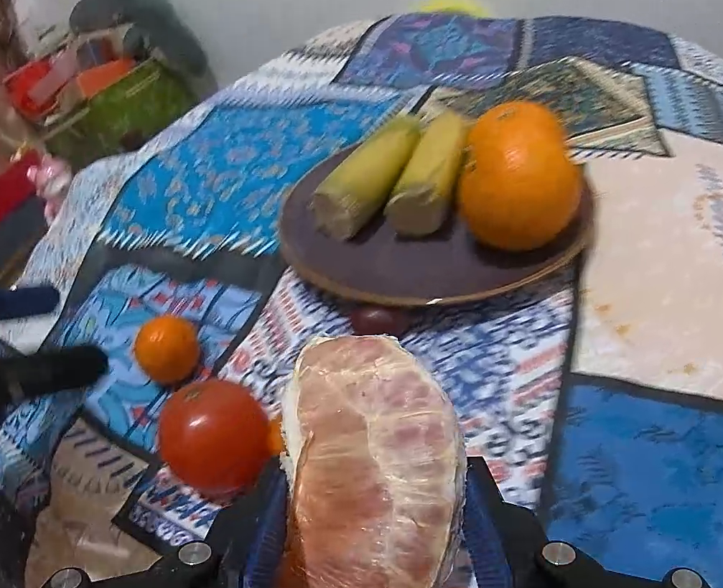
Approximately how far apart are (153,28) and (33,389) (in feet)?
5.353

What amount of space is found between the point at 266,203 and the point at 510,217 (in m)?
0.181

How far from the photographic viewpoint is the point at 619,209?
247 mm

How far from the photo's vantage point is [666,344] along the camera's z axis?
177 mm

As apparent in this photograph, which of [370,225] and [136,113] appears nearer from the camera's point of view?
[370,225]

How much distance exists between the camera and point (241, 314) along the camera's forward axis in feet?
0.831

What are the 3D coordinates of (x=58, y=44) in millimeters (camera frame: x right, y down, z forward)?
(-1269, -1126, 1341)

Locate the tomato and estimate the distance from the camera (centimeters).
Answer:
[213, 431], 15.4 centimeters

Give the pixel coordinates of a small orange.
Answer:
(276,437)

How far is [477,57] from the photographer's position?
500 mm

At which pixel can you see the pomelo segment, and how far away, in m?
(371, 503), 0.094 m

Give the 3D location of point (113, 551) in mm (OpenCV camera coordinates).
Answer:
(-111, 108, 148)

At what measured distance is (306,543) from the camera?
91 millimetres

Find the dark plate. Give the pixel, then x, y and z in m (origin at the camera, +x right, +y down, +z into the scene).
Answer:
[427,266], at (0.035, -0.015, 0.239)

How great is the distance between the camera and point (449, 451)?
0.100m

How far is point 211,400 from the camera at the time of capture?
162 millimetres

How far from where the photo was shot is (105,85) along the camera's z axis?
120.1 centimetres

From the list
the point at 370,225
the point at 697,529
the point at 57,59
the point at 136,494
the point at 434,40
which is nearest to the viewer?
the point at 697,529

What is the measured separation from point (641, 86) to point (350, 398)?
47.4 centimetres

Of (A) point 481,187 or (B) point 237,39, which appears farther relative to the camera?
(B) point 237,39

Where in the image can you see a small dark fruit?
[375,316]

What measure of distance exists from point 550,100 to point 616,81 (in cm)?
11.0
